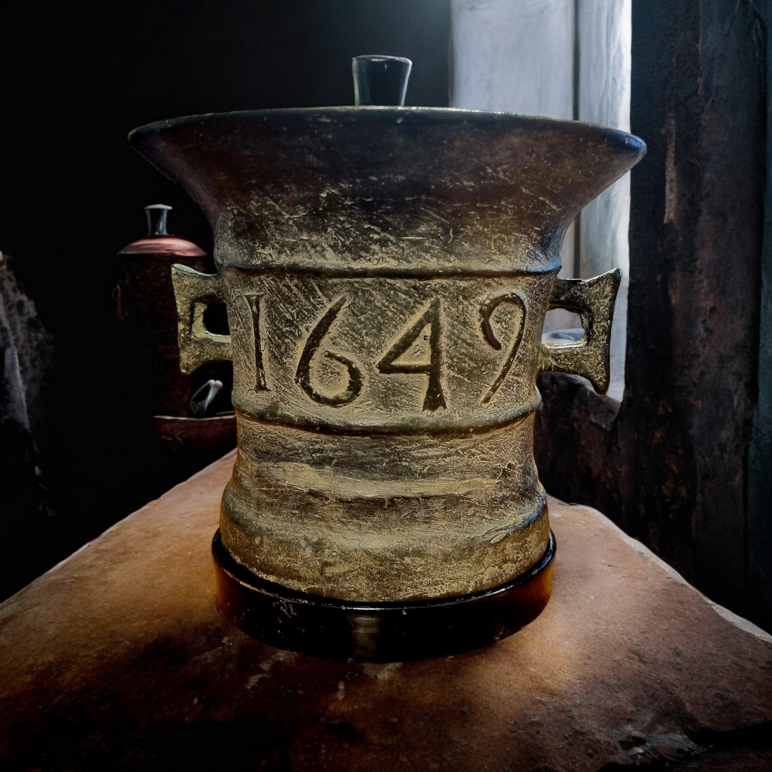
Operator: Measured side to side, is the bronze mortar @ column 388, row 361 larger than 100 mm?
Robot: Yes.
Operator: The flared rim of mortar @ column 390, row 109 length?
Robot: 143 mm.
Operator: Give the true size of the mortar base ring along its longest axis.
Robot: 99 mm.
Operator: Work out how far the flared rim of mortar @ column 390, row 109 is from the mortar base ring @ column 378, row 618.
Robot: 151 mm.
